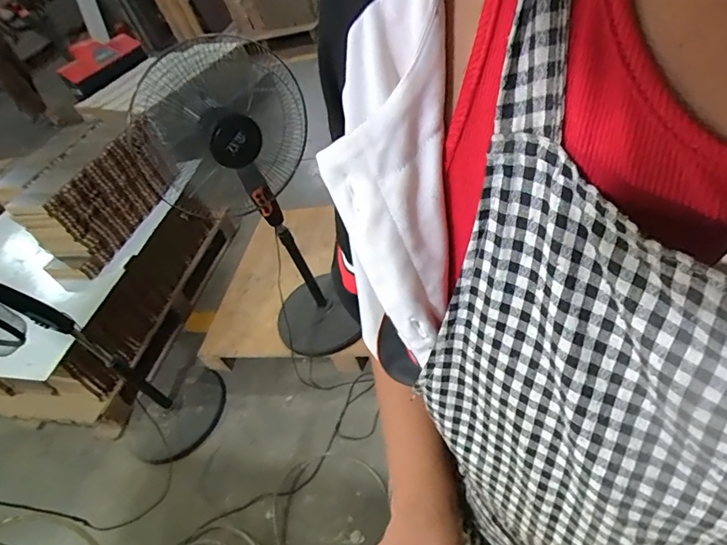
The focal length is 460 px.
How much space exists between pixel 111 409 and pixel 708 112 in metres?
2.098

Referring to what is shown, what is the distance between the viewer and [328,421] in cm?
153.7

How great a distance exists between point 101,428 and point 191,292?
2.367ft

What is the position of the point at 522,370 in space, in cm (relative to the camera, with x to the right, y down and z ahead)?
(7.7, 4.7, 22.2)

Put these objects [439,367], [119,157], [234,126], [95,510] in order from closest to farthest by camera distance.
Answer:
[439,367] < [234,126] < [95,510] < [119,157]

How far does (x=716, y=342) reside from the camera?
149 mm

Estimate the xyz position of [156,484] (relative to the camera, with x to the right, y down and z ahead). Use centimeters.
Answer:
(-71.8, 73.3, 159.7)

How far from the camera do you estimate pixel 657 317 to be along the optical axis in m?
0.165

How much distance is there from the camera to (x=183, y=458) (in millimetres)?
1622

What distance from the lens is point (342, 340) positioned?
5.232 ft

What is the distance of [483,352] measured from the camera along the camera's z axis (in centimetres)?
23.5

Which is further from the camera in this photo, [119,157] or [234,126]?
[119,157]

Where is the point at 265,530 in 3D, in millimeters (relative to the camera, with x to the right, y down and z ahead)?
(-287, 757, 1351)

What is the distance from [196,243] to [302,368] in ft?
3.325

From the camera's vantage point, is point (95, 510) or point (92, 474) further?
point (92, 474)

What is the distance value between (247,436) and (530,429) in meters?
1.516

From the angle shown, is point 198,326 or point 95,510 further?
point 198,326

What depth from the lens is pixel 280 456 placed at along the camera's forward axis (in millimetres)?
1489

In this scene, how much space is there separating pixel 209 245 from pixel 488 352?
7.702ft

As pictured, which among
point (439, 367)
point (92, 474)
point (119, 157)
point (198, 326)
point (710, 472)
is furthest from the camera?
point (198, 326)

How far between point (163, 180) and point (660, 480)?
7.231ft

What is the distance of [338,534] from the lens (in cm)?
129.3

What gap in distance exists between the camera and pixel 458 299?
234mm
